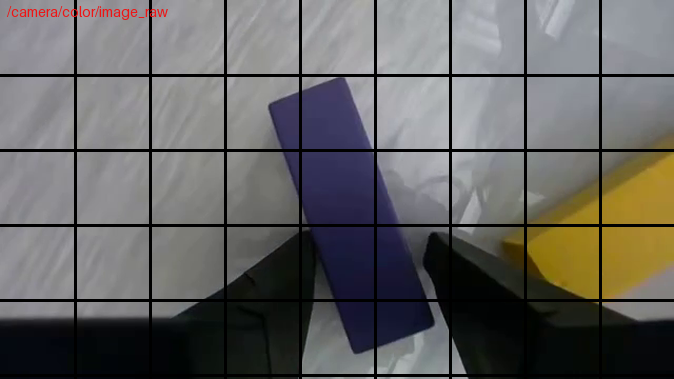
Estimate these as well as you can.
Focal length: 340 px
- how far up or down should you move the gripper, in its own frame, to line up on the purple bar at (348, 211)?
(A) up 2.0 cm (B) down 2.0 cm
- A
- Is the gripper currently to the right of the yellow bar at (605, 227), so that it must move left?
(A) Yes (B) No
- B
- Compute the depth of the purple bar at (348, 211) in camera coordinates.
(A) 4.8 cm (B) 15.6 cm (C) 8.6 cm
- C
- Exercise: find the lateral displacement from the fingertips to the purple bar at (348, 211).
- left 0.7 cm
